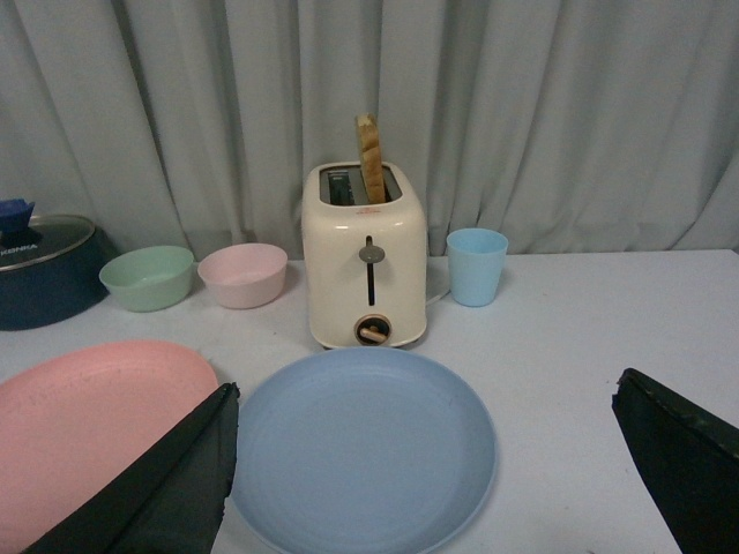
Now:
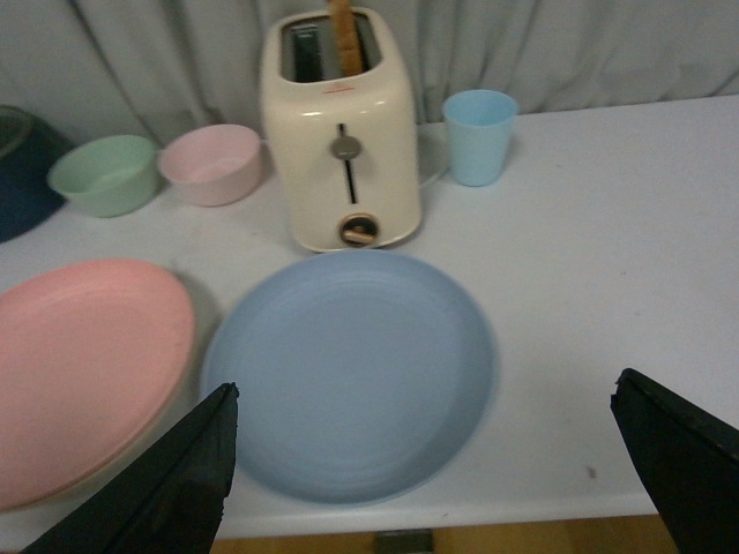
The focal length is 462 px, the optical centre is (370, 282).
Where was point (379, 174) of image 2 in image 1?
[394, 281]
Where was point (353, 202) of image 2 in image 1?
[371, 304]
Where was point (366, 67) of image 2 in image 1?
[389, 199]
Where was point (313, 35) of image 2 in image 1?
[344, 178]
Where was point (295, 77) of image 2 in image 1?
[330, 203]
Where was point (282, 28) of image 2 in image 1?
[320, 171]
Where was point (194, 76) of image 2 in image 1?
[240, 203]
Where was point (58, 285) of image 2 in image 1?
[91, 362]
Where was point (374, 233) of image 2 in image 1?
[387, 334]
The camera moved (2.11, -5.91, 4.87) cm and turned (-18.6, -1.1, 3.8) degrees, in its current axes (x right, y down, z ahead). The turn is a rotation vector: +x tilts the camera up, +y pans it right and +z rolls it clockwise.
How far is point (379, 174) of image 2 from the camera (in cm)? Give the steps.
Same point in image 1: (394, 281)
Lens distortion: small
Without the rotation = (394, 281) rotated by (18.6, 1.1, -3.8) degrees = (399, 123)
Shift in y = 123 - 174 = -51 px
Pixels from centre = 123 - 282 = -159 px
Depth = (focal length * move down - pixels from centre * move ahead) / shift = (462 * (-5.91) - (-159) * 4.87) / (-51) = (-2730.42 - (-774.33)) / (-51) = -1956.09 / (-51) = 38.4 cm
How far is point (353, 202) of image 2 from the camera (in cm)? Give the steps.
Same point in image 1: (371, 304)
Lens distortion: small
Without the rotation = (371, 304) rotated by (18.6, 1.1, -3.8) degrees = (377, 150)
Shift in y = 150 - 202 = -52 px
Pixels from centre = 150 - 282 = -132 px
Depth = (focal length * move down - pixels from centre * move ahead) / shift = (462 * (-5.91) - (-132) * 4.87) / (-52) = (-2730.42 - (-642.84)) / (-52) = -2087.58 / (-52) = 40.1 cm
